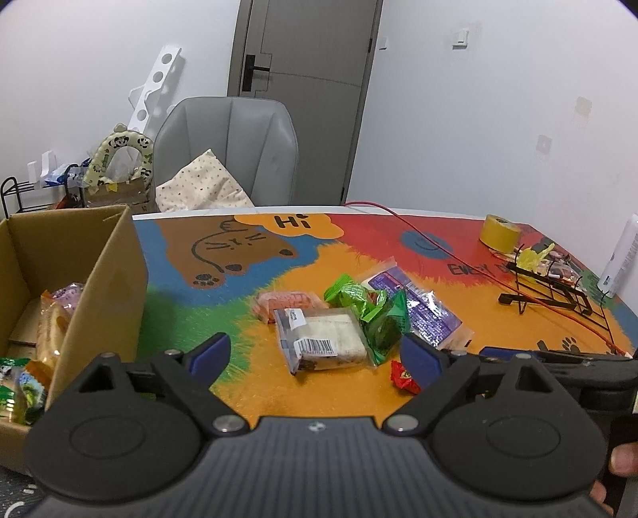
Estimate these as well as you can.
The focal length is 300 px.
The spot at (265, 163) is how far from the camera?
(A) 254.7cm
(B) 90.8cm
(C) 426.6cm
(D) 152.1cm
B
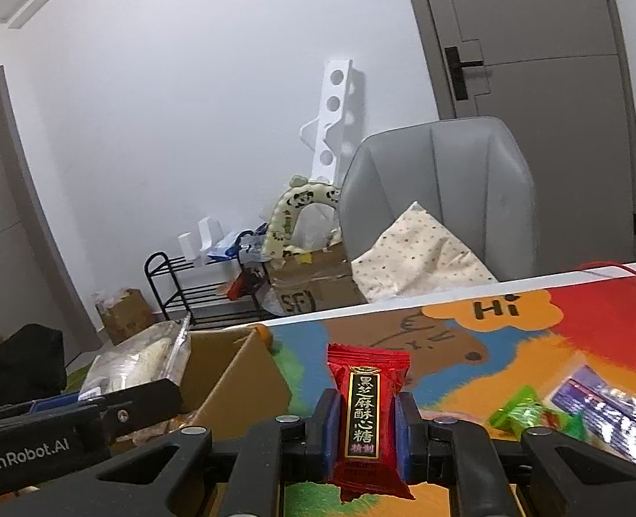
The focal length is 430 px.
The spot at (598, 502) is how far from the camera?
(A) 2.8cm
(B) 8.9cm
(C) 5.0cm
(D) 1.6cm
C
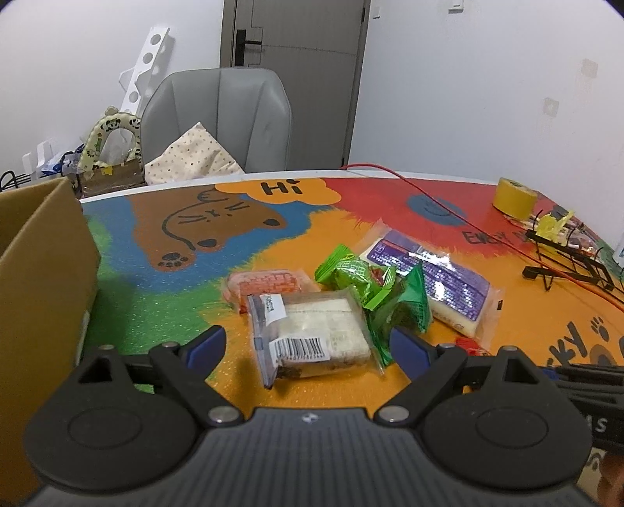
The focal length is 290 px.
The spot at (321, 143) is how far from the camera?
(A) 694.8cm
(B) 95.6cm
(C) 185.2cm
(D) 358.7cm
C
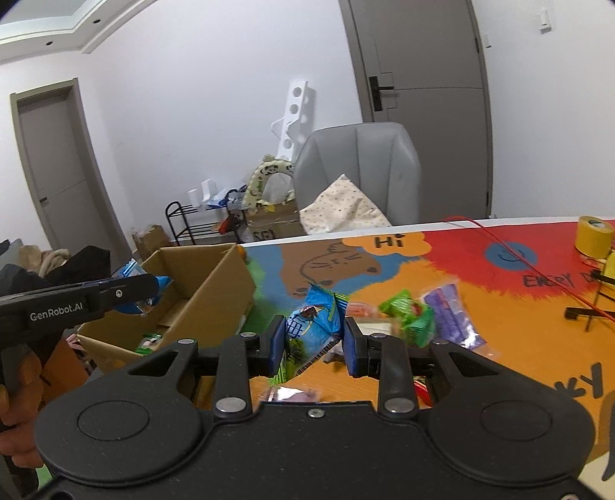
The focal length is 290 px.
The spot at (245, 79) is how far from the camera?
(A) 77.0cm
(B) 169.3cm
B
